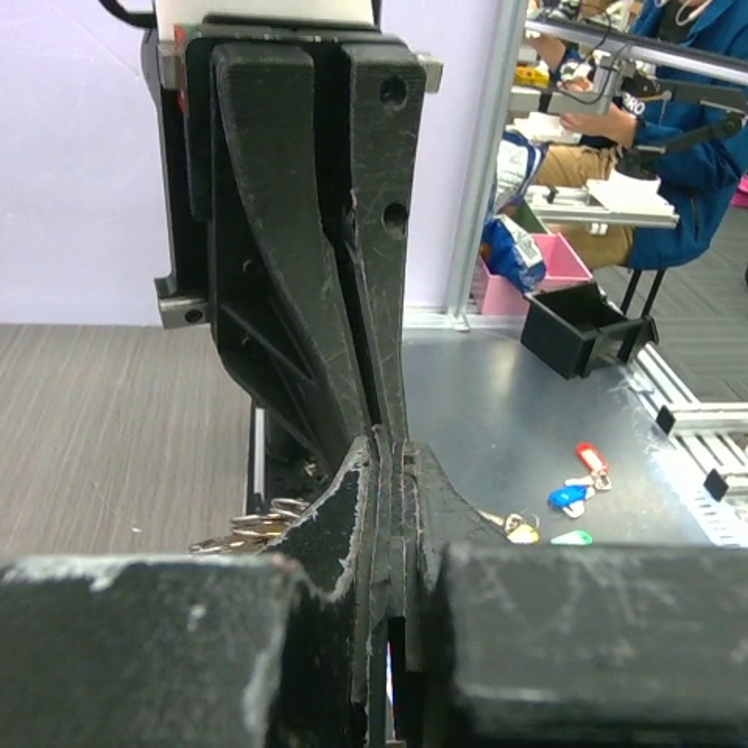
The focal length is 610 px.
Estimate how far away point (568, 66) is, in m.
0.91
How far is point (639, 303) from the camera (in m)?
2.25
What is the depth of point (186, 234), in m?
0.18
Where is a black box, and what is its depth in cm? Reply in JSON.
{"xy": [566, 328], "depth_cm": 79.9}
